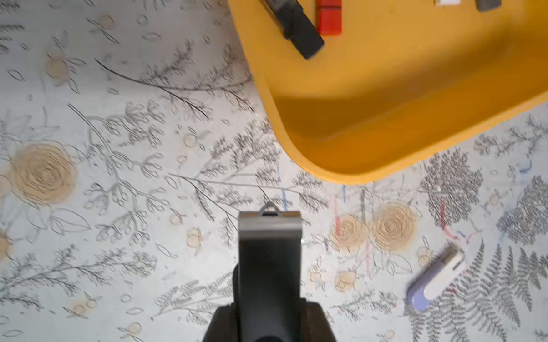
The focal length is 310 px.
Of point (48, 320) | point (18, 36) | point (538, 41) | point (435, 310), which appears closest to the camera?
point (18, 36)

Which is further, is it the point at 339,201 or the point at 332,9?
the point at 339,201

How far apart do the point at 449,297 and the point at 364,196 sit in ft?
0.412

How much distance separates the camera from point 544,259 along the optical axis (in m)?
0.306

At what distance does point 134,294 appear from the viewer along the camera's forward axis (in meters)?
0.227

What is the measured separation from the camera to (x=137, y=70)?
198 mm

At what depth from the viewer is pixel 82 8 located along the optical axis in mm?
183

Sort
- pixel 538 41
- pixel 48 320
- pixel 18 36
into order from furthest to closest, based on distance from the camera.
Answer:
pixel 538 41 > pixel 48 320 > pixel 18 36

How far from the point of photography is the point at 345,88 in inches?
9.00

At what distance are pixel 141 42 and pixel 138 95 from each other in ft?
0.109

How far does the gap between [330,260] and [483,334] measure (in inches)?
6.78

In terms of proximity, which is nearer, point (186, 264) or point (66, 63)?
point (66, 63)

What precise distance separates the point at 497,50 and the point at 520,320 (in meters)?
0.238

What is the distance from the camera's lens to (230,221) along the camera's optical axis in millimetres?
233

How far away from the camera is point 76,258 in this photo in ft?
0.699

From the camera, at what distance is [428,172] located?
26.2 centimetres

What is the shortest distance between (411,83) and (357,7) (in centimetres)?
6.9

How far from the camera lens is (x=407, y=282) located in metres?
0.277

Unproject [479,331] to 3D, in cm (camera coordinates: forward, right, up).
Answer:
(30.5, 18.8, -13.7)

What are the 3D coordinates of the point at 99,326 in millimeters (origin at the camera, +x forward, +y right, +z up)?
(226, -126, -103)

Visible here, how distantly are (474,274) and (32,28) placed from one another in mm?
387

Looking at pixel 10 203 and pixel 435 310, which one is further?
pixel 435 310

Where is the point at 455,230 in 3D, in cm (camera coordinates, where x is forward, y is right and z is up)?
(27.8, 15.6, -4.6)
